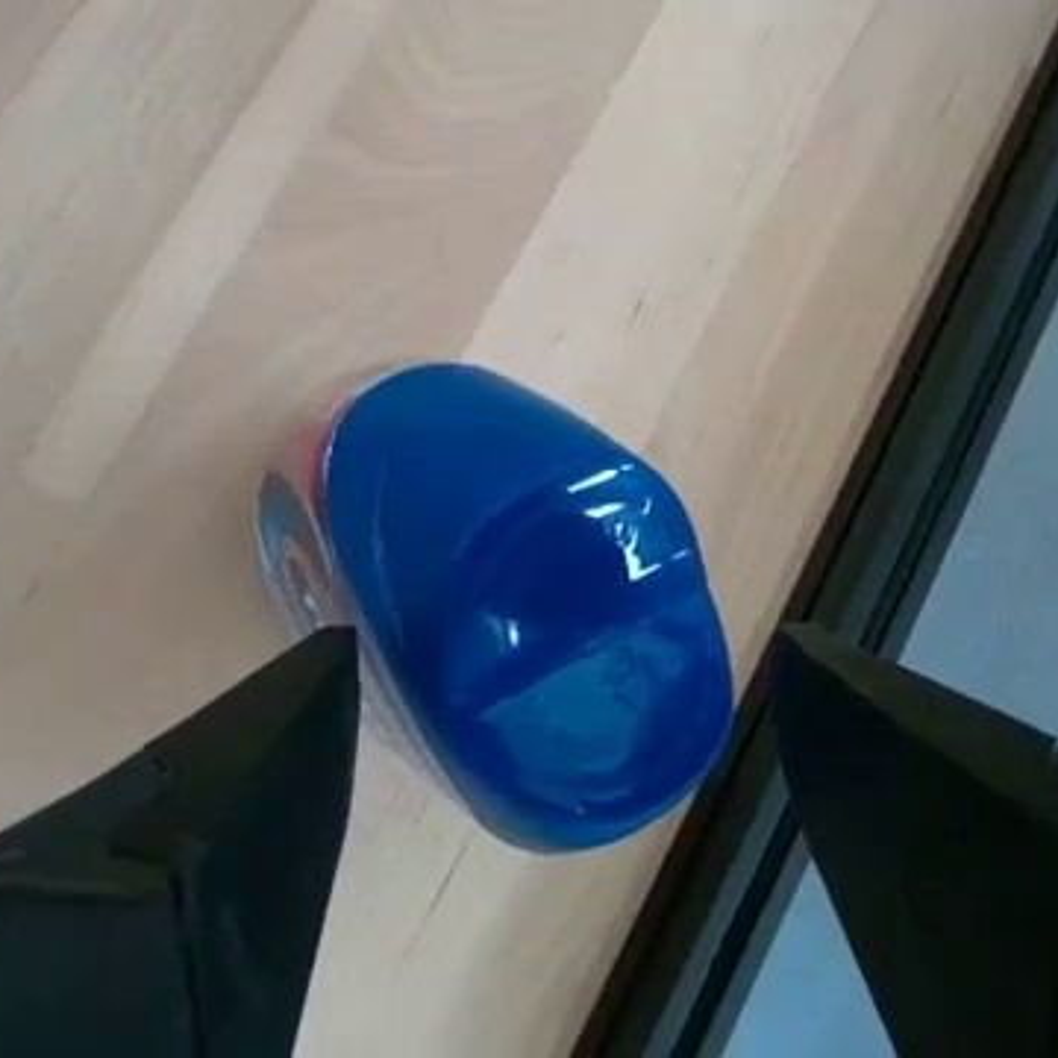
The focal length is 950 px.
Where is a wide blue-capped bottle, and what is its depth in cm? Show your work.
Location: (518, 601)
Edges: (351, 402), (693, 790)
Apparent size = sqrt((693 - 351)**2 + (790 - 402)**2) = 517 px
Physical size ~ 6.6 cm
Distance from the camera = focal length * physical size / apparent size = 950 * 6.6 / 517 = 12.1 cm
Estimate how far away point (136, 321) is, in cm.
17.1
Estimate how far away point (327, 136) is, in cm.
18.4
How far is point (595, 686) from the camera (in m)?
0.110
